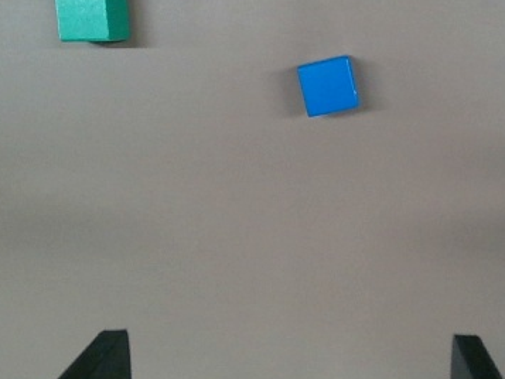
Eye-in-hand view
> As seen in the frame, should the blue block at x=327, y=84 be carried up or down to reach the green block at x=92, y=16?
up
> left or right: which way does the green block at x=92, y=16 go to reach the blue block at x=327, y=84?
right
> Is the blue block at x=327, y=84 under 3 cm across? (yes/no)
no
